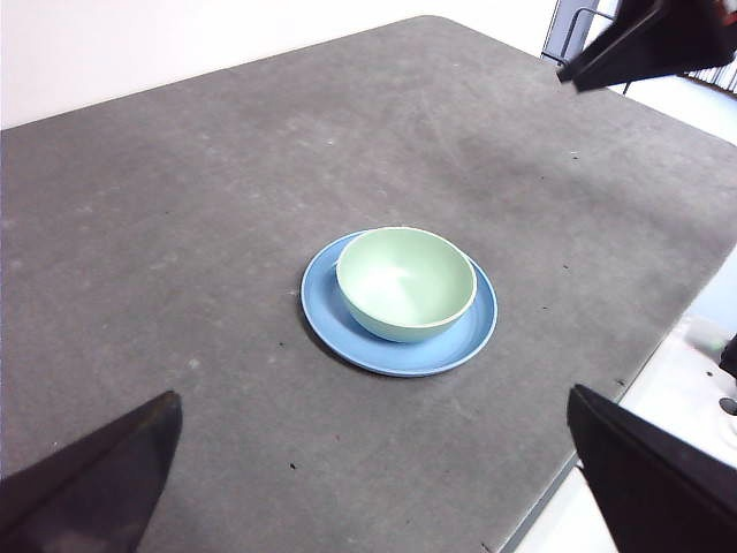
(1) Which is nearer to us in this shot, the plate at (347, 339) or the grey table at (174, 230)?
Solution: plate
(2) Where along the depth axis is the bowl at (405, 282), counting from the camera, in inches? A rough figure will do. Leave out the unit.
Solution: 22
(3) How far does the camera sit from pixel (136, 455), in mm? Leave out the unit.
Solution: 102
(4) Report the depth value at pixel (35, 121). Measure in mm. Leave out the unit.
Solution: 728
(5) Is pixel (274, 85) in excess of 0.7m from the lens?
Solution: Yes.
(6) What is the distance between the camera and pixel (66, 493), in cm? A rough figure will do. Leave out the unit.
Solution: 8
